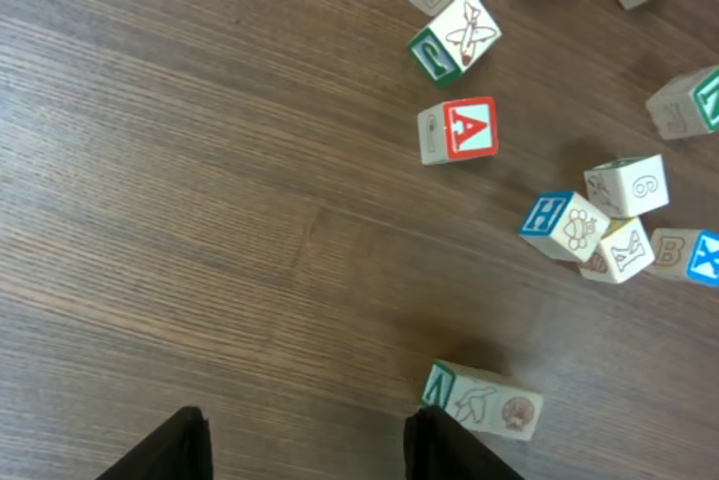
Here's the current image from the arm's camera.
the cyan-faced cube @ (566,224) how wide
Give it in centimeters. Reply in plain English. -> Around 4.1 cm, I'd say.
